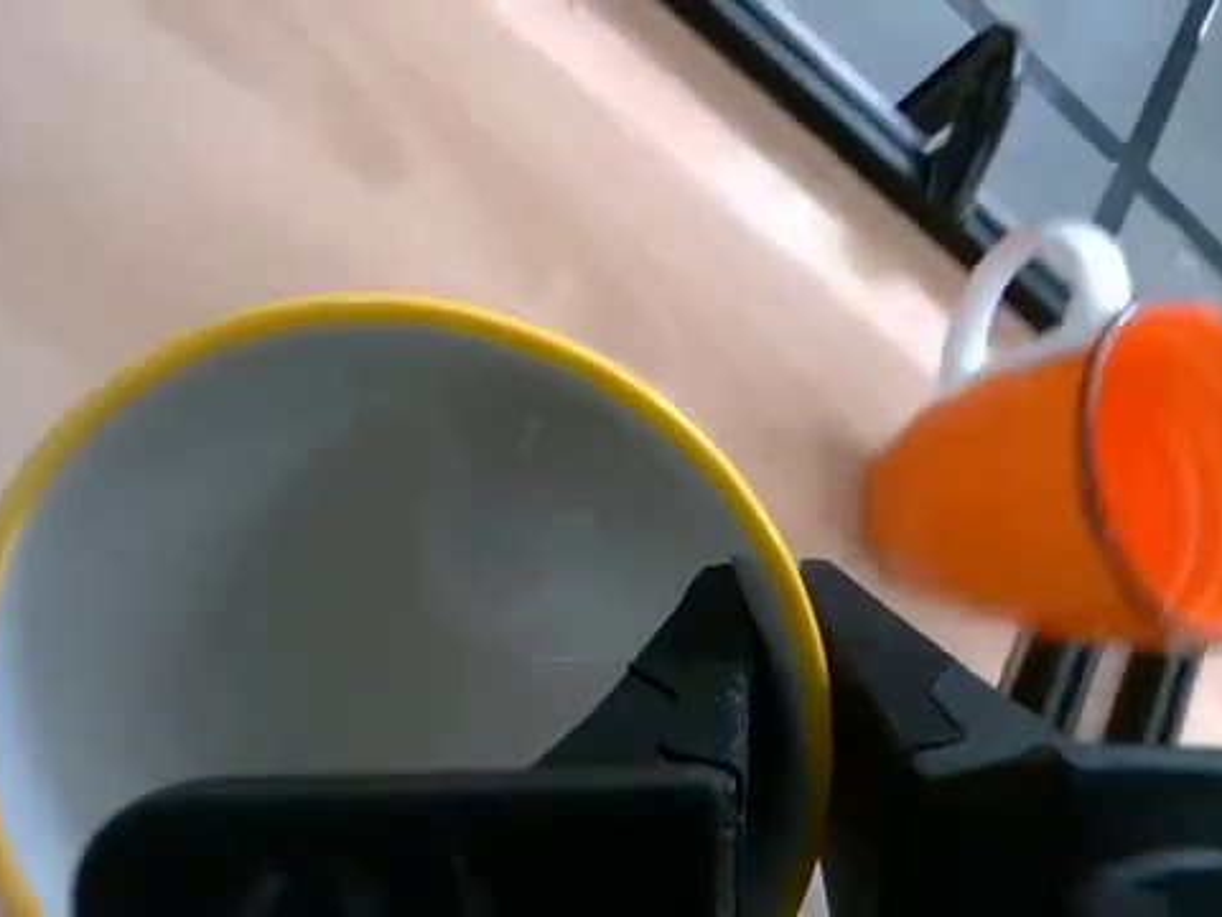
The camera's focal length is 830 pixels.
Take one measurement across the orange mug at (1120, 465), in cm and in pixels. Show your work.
Actual span ~ 9.4 cm
Edges: (1035, 630), (1203, 307)
Apparent span = sqrt((1203 - 1035)**2 + (630 - 307)**2) = 364 px
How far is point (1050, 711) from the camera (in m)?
0.31
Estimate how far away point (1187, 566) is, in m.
0.22
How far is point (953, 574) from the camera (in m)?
0.24
